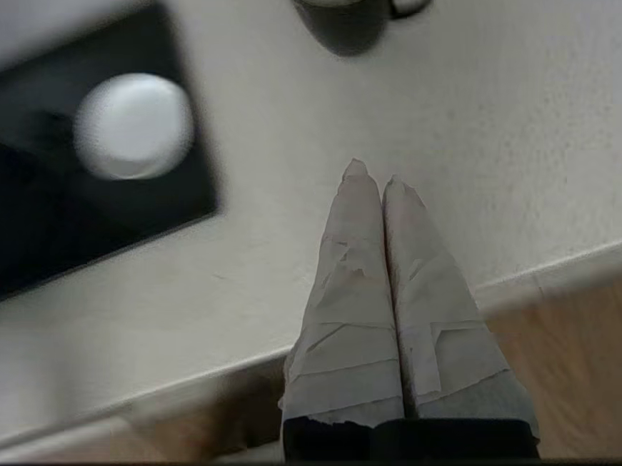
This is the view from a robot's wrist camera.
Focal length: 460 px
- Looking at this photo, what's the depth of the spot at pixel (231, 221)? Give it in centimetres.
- From where the picture was taken, the spot at pixel (231, 221) is about 39.2 centimetres away.
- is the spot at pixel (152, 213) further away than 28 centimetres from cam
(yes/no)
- Yes
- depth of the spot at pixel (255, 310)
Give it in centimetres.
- From the viewpoint of this photo, the spot at pixel (255, 310) is 37.9 centimetres away.
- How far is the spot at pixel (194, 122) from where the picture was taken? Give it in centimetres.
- In camera coordinates, the spot at pixel (194, 122) has a depth of 41.9 centimetres.
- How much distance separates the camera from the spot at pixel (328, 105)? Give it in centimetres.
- The range from the camera to the spot at pixel (328, 105) is 39.2 centimetres.
